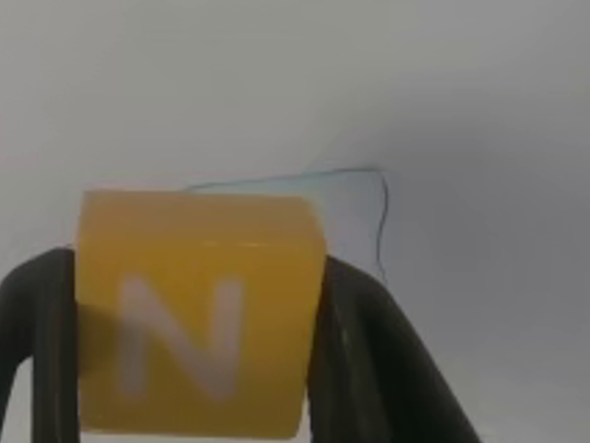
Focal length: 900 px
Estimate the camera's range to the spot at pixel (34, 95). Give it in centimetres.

20.8

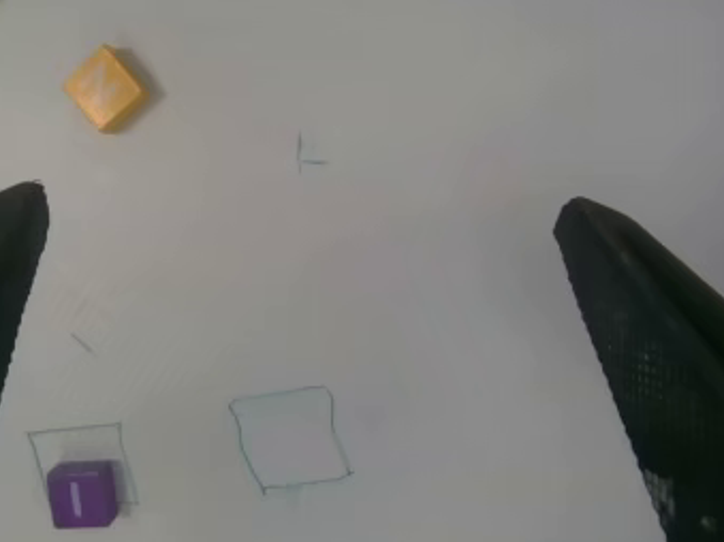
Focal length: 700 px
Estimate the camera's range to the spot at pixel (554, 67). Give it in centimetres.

31.8

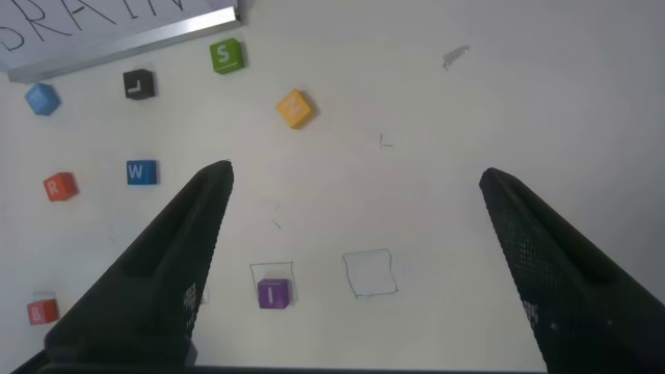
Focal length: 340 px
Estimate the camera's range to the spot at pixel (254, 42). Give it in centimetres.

37.1

